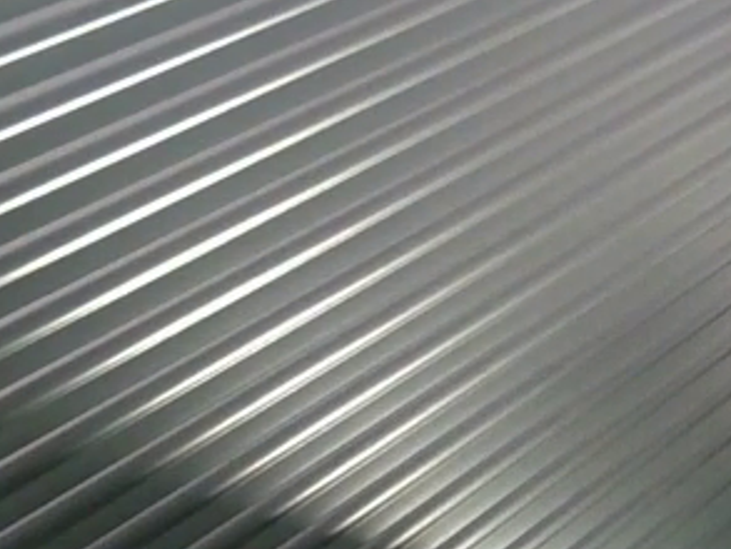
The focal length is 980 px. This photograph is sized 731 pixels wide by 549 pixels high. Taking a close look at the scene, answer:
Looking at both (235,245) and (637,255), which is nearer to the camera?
(235,245)

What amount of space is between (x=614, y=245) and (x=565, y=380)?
16 millimetres

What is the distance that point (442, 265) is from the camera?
0.10 metres

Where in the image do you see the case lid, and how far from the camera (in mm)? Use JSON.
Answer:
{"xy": [290, 188], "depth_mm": 90}

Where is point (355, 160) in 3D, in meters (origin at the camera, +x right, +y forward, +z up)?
(-0.001, 0.093, 0.011)

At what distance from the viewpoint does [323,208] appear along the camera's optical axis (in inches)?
3.59

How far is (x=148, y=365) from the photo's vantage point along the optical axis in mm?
83

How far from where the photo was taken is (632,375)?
0.353 feet

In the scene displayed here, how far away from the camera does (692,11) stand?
116mm

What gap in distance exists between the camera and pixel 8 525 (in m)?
0.08

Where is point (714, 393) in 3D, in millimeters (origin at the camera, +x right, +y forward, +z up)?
(42, 113, -14)

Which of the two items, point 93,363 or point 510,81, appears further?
point 510,81

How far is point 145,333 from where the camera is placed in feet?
0.27

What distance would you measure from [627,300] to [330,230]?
0.04m

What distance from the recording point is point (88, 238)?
82 mm
